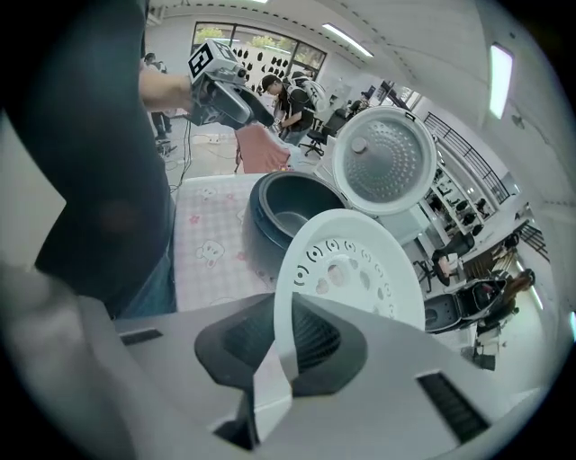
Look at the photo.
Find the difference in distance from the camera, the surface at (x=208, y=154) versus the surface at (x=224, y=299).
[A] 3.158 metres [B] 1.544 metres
[B] 1.544 metres
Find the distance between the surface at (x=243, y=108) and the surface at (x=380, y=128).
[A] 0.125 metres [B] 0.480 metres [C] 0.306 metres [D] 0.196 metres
[C] 0.306 metres
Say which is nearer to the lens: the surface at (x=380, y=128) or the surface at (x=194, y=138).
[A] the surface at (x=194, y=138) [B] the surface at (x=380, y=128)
[B] the surface at (x=380, y=128)
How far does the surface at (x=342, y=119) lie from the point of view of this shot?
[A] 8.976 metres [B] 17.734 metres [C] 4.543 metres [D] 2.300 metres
[D] 2.300 metres
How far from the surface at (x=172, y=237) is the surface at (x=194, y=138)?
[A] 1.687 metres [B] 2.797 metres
[B] 2.797 metres
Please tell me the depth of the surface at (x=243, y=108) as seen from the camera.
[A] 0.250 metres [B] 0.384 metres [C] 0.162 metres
[C] 0.162 metres
